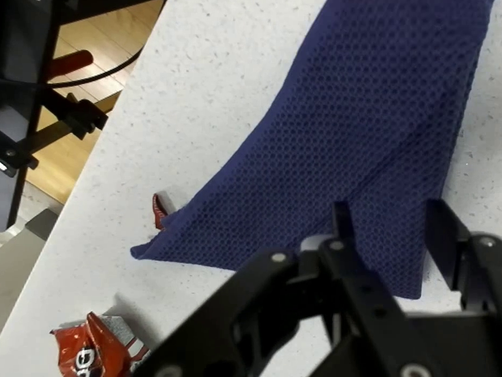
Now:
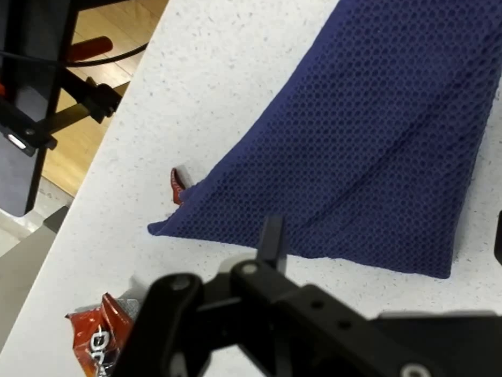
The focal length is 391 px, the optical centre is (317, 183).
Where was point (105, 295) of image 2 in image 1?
[89, 314]
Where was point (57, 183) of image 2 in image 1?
[39, 185]
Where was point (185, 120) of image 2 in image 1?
[166, 149]
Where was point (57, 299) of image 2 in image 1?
[41, 316]
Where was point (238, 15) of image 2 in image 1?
[216, 55]
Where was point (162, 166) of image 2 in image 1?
[144, 192]
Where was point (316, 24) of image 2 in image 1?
[290, 65]
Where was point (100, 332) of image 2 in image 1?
[84, 350]
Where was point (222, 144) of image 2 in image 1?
[203, 172]
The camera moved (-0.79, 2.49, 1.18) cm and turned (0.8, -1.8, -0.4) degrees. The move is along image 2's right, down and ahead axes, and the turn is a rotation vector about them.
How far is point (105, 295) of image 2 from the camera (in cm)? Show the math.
In image 1: (89, 314)
Lens distortion: small
Without the rotation = (89, 314) rotated by (-0.8, 1.8, 0.4) degrees = (103, 316)
Parallax in y = 316 − 295 = 21 px
Pixels from centre = 316 − 183 = 133 px
Depth = (focal length × move down − pixels from centre × move ahead) ÷ parallax = (391 × 2.49 − 133 × 1.18) ÷ 21 = (973.59 − 156.94) ÷ 21 = 816.65 ÷ 21 = 38.9 cm
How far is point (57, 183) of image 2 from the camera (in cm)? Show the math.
In image 1: (39, 185)
Lens distortion: small
Without the rotation = (39, 185) rotated by (-0.8, 1.8, 0.4) degrees = (57, 189)
Parallax in y = 189 − 183 = 6 px, too small to triangulate
Depth by eye ≈ 168.7 cm
